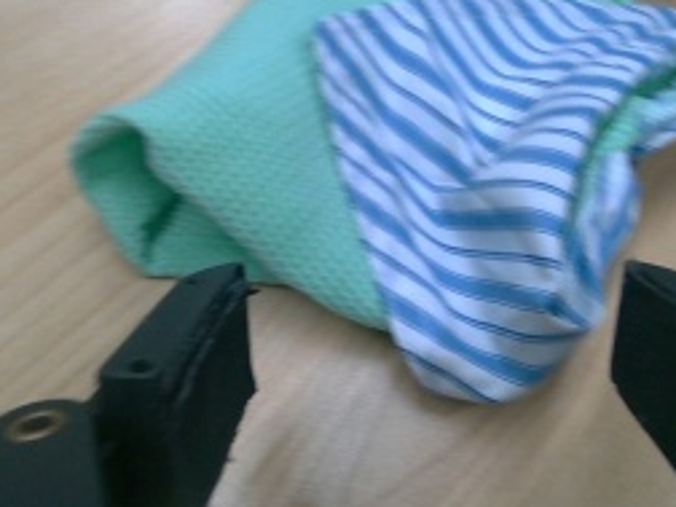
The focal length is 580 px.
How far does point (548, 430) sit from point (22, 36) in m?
0.203

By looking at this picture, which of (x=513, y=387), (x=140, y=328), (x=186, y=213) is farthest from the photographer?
(x=186, y=213)

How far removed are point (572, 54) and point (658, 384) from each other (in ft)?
0.374

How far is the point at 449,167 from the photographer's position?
0.146 meters

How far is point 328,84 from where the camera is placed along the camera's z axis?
0.152m

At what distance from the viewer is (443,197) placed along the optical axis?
0.436 ft

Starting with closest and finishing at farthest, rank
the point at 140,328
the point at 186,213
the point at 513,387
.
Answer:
the point at 140,328 → the point at 513,387 → the point at 186,213

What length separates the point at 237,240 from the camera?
142mm

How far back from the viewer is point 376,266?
13.3 centimetres

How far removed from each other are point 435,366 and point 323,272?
3.5 centimetres

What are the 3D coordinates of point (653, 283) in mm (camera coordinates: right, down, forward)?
(48, 4, 86)

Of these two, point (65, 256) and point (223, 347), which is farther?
point (65, 256)

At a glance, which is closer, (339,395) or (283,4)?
(339,395)

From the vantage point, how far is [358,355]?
0.140 metres

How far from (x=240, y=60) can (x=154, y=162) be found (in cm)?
3.6

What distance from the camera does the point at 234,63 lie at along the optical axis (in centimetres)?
15.0

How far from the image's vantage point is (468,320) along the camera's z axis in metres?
0.122

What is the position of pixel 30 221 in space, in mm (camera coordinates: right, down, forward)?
(-83, -9, 162)

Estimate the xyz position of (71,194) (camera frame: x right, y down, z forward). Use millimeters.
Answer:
(-74, -16, 167)

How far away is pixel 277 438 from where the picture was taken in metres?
0.130

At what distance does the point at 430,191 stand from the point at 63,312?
9.6cm

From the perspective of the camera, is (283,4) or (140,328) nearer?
(140,328)

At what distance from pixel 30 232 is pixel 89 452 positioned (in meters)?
0.116
